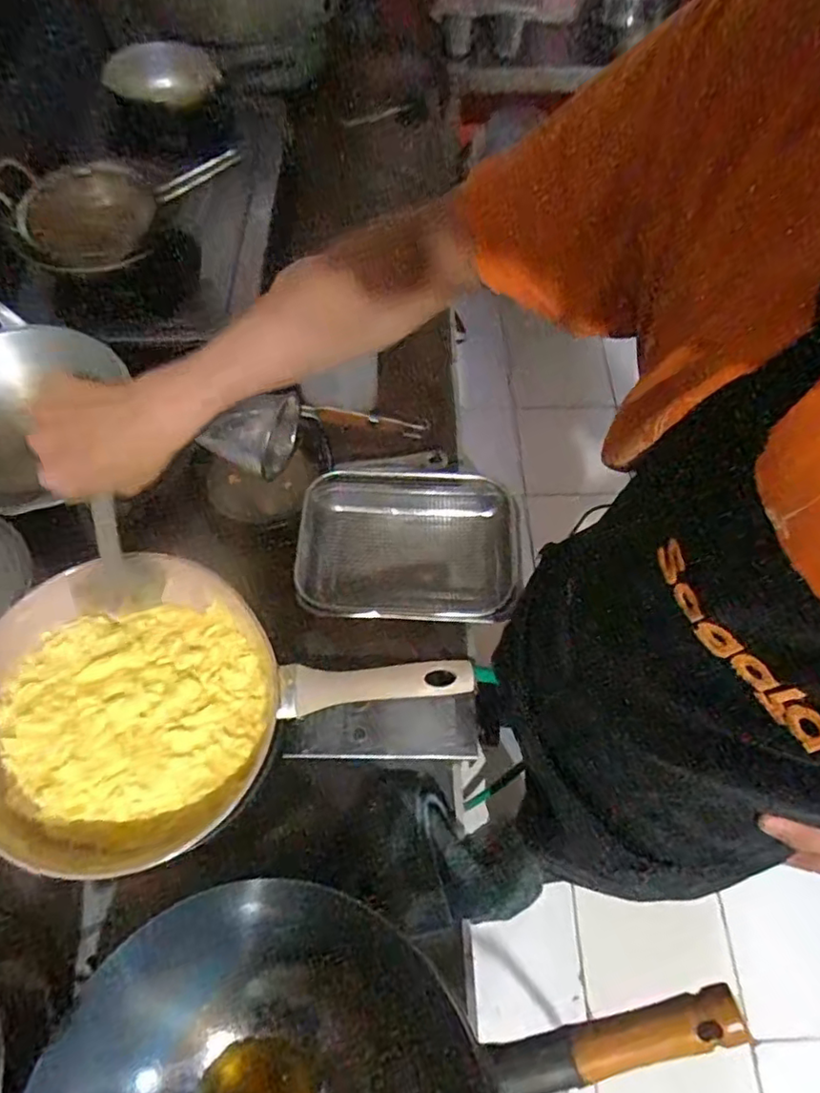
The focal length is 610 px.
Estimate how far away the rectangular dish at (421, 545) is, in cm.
86.3
